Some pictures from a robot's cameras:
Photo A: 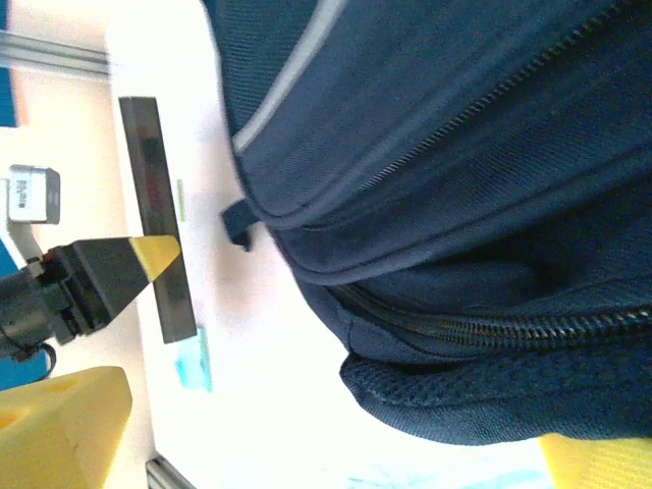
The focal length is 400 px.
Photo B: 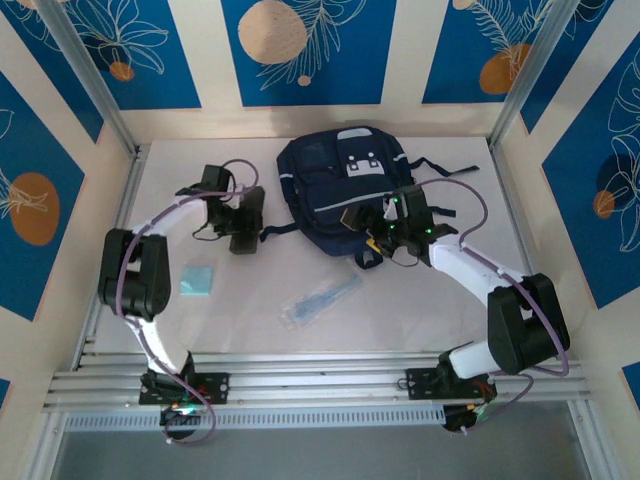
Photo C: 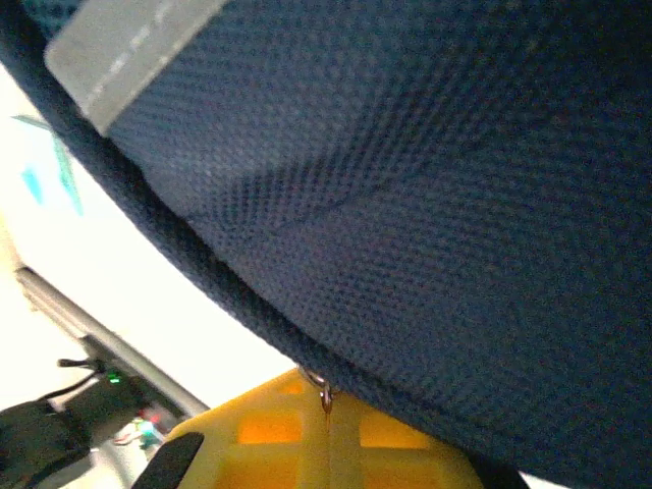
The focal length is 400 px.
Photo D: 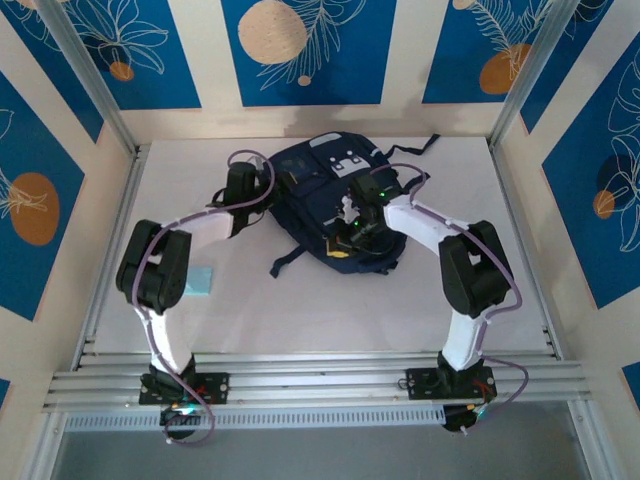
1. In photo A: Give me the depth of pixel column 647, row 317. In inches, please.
3.3 in.
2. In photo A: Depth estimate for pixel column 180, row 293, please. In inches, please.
13.1 in.
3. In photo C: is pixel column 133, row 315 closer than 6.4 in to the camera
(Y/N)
N.
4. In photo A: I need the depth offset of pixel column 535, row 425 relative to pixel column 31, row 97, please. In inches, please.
-22.3 in.
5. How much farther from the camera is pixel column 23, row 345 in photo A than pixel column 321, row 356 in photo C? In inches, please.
8.6 in.
